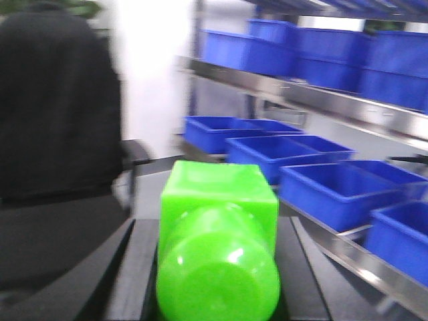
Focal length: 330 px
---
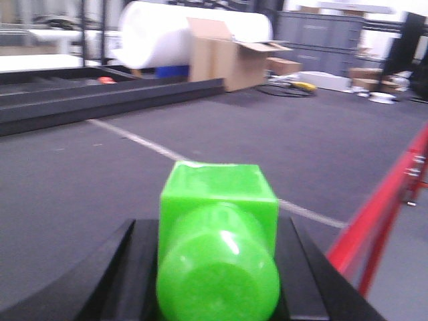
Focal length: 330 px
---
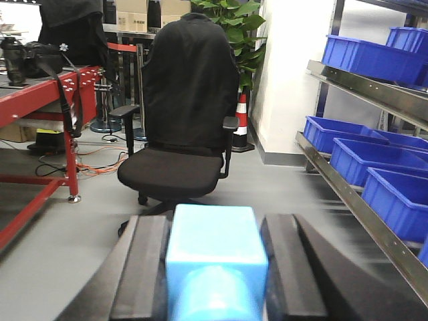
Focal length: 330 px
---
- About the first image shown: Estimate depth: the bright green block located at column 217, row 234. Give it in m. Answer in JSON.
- {"answer_m": 0.08}
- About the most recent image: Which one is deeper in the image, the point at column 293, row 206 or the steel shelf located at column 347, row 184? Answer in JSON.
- {"answer": "point at column 293, row 206"}
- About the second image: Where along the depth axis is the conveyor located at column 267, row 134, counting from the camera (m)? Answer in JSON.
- {"answer_m": 1.15}
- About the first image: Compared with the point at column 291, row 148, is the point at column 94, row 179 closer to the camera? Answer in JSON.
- {"answer": true}
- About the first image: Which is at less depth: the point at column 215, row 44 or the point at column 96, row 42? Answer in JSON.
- {"answer": "point at column 96, row 42"}
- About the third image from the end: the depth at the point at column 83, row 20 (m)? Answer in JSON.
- {"answer_m": 1.27}
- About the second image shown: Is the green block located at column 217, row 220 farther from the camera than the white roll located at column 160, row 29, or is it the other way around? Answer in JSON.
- {"answer": "white roll"}
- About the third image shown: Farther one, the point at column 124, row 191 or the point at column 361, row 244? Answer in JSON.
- {"answer": "point at column 124, row 191"}
